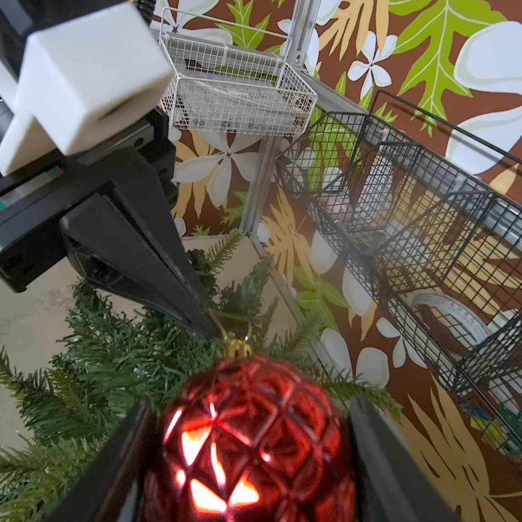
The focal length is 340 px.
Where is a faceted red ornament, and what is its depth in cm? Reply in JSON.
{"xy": [254, 463], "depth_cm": 7.0}
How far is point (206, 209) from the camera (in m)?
0.877
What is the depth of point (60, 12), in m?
0.078
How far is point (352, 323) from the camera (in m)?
0.614
